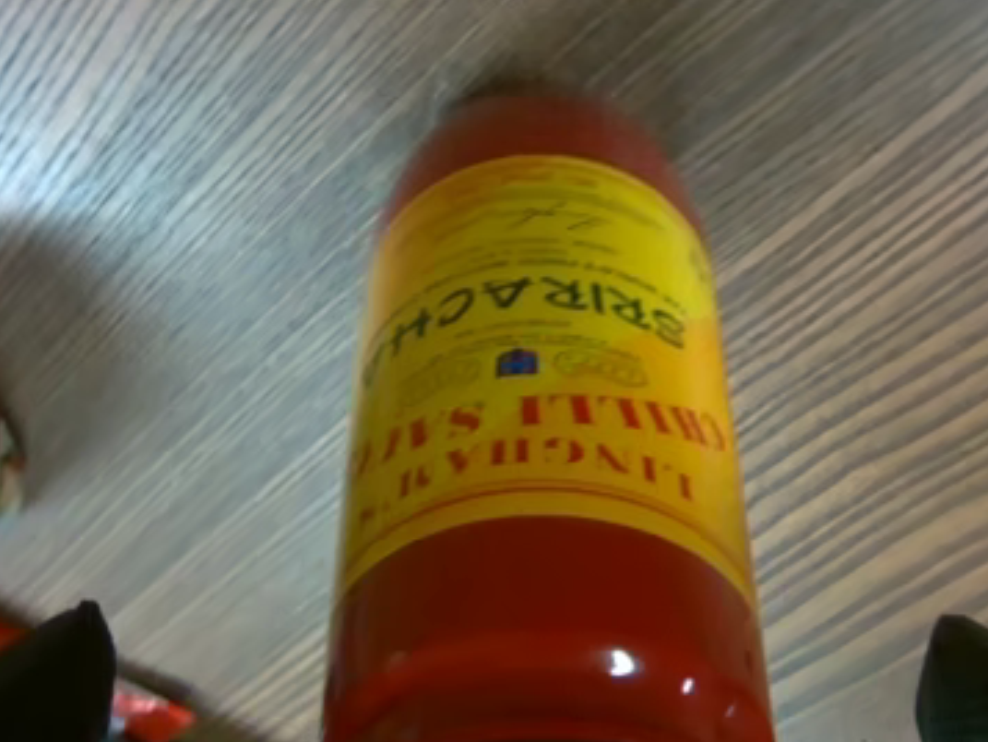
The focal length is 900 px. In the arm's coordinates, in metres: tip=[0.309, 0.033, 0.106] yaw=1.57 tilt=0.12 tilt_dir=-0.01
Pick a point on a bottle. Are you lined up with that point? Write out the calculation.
Bottle: pixel (552, 688)
Going straight down, the gripper lands at: (519, 202)
Error right in the image: about 0.003 m
Error up in the image: about 0.010 m, after correcting for the viewing angle (in raw pixels, the point is below the landing spot)
Image right, in the arm's axes = (cos(yaw), sin(yaw)) = (cos(1.57), sin(1.57)) = (0.001, 1.000)
Image up, in the arm's axes = (-sin(yaw), cos(yaw)) = (-1.000, 0.001)
Move = error right * image right + error up * image up = 0.003 * (0.001, 1.000) + 0.010 * (-1.000, 0.001) = (-0.010, 0.003) m
New position = tip + move = (0.309, 0.033) + (-0.010, 0.003) = (0.299, 0.036) m
Length of the move = sqrt((-0.010)^2 + 0.003^2) = 0.010 m
Lined up (within 0.02 m)? 0.010 < 0.02, so yes
